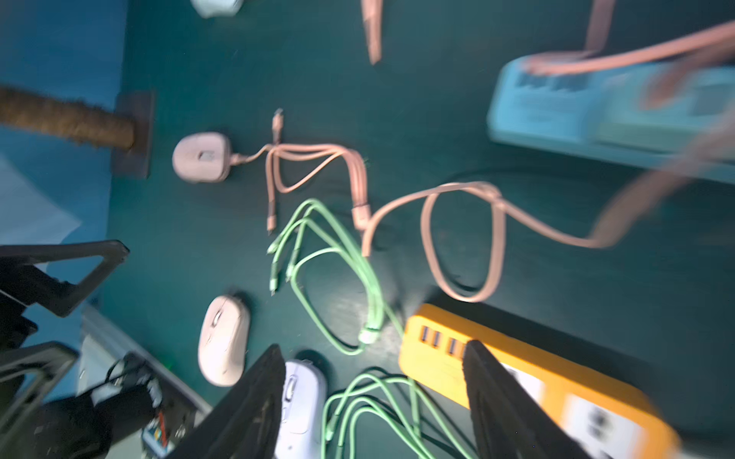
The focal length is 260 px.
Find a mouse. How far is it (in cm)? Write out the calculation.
Position in the image: (223, 338)
Endpoints: (200, 337), (246, 343)
Size in the image = sqrt((246 - 200)^2 + (343 - 337)^2) = 46 px
Actual size: about 5.8 cm
Distance from the camera = focal length * actual size / size in the image = 260 * 5.8 / 46 = 32.8 cm
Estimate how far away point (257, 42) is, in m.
0.348
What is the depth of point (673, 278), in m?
0.169
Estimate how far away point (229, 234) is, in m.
0.362
